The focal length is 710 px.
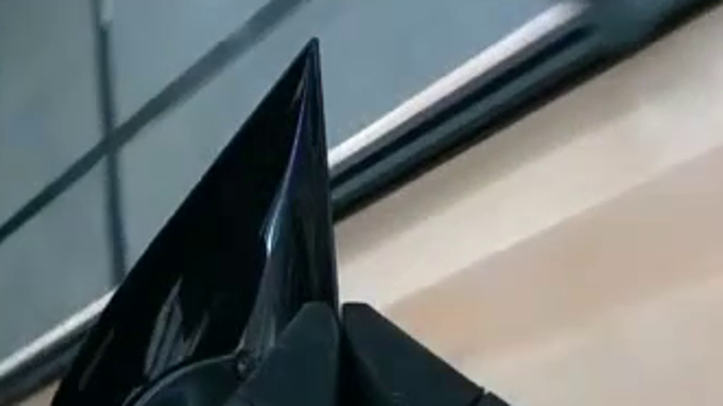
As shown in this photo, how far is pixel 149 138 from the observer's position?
1975 mm

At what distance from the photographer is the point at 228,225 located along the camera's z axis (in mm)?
122

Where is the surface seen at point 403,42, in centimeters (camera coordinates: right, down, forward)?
(8.3, -33.7, 152.1)

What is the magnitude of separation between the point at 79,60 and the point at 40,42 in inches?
13.68

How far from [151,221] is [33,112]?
90.5cm

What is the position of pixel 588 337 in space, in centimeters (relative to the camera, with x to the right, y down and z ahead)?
(8.6, 5.2, 28.2)

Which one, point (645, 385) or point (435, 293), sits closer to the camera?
point (645, 385)

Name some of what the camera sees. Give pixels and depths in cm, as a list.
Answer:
- black teardrop plate (215,304): 12.1 cm

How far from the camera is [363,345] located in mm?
90

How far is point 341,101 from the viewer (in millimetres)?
1582

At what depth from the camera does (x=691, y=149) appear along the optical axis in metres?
0.278

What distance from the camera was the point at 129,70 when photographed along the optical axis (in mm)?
2125

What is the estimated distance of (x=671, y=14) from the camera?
289 millimetres

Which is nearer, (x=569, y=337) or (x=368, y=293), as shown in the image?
(x=569, y=337)

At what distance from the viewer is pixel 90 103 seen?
2216 mm

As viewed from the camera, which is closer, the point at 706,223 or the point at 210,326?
the point at 210,326

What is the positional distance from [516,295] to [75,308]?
6.250 ft

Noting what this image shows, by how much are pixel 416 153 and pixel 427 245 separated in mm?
43
